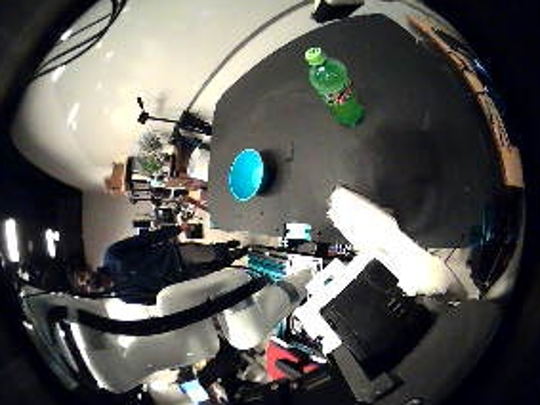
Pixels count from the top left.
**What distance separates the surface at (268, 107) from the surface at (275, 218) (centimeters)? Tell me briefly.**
Around 45.1 centimeters.

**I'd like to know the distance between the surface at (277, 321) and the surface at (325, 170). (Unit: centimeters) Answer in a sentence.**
That's roughly 39.2 centimeters.

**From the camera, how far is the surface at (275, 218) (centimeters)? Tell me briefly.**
Maybe 49.0 centimeters.

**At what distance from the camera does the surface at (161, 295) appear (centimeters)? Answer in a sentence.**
It's 18.1 centimeters away.

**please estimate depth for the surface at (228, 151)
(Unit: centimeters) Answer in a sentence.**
It's 72.4 centimeters away.

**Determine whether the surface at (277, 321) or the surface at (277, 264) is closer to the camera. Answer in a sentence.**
It's the surface at (277, 321).

